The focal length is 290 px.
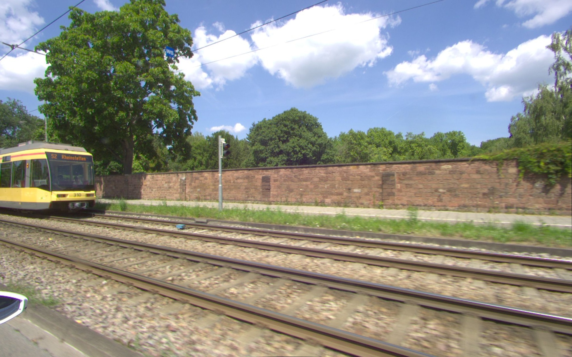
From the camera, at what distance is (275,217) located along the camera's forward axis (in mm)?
10413

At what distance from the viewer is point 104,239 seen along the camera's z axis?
795 centimetres

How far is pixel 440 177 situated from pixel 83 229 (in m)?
13.9

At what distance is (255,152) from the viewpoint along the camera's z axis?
62.8m

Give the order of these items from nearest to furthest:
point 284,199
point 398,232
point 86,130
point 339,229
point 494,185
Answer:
point 398,232, point 339,229, point 494,185, point 284,199, point 86,130

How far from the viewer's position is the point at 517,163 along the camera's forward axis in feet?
36.0

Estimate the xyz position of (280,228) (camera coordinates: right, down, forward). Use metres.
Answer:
(-0.20, 1.38, 9.50)

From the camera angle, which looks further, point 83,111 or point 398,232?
point 83,111

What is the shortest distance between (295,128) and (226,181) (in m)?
44.2

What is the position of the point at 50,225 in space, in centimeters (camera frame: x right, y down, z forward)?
(-901, 153, 1119)

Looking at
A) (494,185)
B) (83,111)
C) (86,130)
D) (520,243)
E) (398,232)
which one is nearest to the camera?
(520,243)

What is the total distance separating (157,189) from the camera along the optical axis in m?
22.7

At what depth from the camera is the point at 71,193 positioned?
13268mm

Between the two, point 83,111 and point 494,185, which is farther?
point 83,111

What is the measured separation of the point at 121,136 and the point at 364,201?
19134 millimetres

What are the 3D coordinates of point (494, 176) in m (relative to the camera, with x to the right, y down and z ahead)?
(8.08, -0.27, 11.32)

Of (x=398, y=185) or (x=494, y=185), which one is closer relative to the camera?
(x=494, y=185)

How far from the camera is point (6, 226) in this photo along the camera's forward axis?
37.0 feet

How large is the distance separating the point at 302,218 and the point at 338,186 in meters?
5.19

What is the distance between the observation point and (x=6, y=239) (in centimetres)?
760

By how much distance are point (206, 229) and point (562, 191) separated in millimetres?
12508

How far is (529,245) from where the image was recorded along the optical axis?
6.30 m

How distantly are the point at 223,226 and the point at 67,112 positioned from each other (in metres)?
18.7
